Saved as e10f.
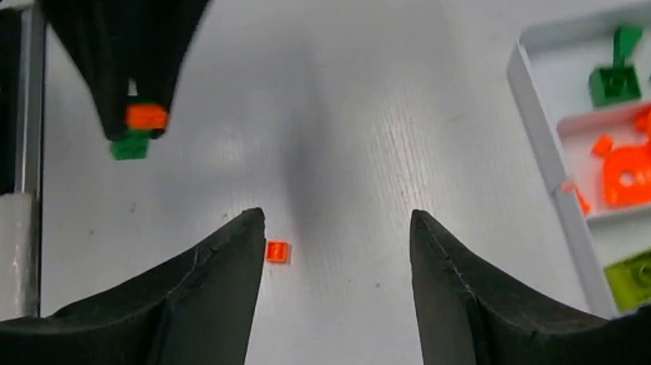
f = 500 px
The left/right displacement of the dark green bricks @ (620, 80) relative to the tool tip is 22.6 cm to the right.
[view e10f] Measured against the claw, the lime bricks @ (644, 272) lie right.
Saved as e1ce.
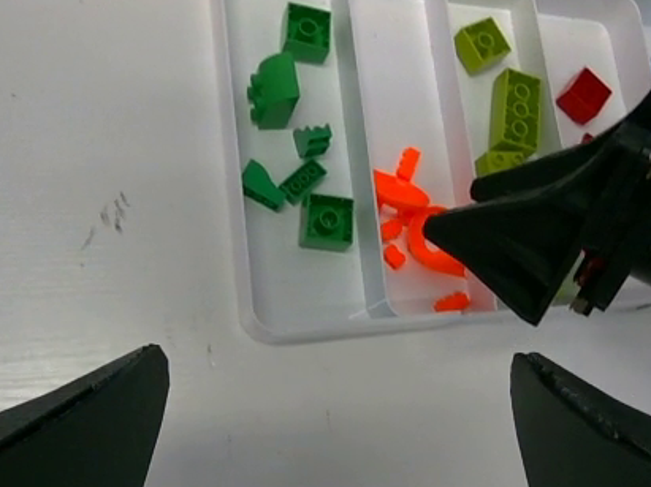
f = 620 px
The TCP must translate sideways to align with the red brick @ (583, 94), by 18.0 cm to the right.
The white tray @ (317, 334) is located 25.4 cm from the end effector's fingertips.
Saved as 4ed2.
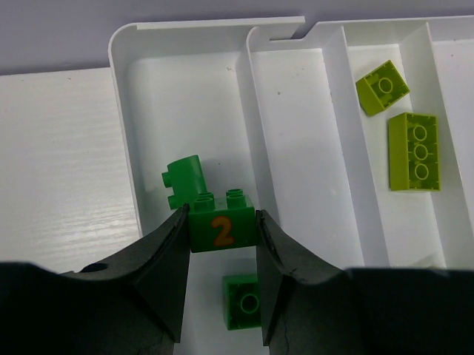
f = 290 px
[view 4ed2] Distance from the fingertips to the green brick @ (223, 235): 1.7 cm.
